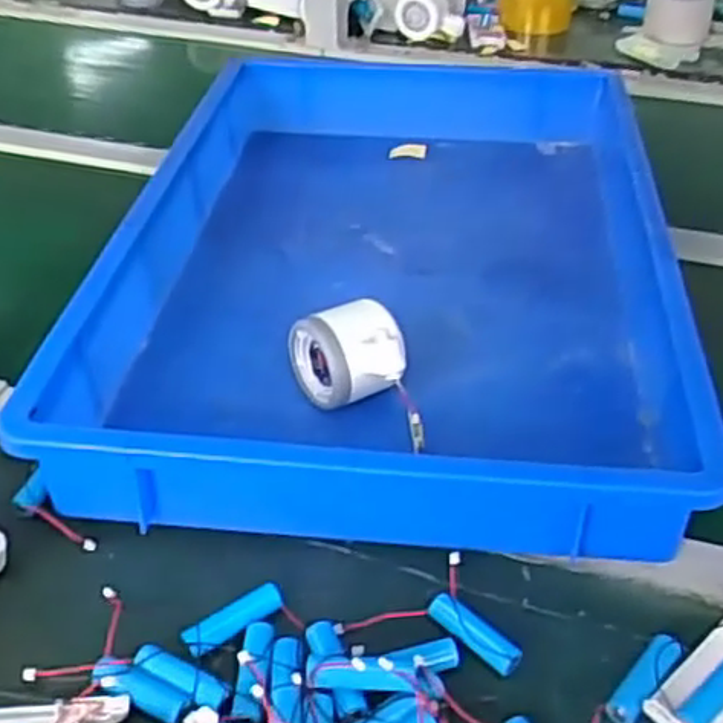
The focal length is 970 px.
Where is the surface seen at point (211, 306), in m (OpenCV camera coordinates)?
(-0.107, -0.040, 0.700)

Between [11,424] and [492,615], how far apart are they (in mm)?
262

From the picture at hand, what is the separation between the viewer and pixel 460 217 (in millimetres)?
781

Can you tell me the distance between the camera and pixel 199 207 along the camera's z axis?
77.3 centimetres

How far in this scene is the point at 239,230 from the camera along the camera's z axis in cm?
79.4

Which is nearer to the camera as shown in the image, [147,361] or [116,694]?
[116,694]

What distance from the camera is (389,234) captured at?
776 millimetres

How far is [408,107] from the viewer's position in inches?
36.67

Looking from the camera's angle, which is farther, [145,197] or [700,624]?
[145,197]

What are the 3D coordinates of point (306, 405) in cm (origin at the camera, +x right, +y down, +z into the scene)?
(-3.4, 2.8, 61.1)

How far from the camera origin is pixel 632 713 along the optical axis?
1.459 ft

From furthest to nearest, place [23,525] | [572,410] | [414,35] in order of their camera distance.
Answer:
[414,35], [572,410], [23,525]

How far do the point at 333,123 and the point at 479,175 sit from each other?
161mm

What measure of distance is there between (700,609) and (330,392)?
0.789 ft

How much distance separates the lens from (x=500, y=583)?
510 mm

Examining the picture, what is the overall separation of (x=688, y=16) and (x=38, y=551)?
97.6 centimetres

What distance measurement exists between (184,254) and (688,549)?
424mm

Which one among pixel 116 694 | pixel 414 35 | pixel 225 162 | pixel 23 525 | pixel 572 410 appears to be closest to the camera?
pixel 116 694

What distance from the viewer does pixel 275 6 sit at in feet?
3.85

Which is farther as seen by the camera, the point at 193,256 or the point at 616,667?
the point at 193,256

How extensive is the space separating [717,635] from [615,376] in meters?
0.19

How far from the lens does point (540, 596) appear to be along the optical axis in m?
0.51

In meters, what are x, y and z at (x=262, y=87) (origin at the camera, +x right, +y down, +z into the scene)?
(-0.092, -0.255, 0.899)
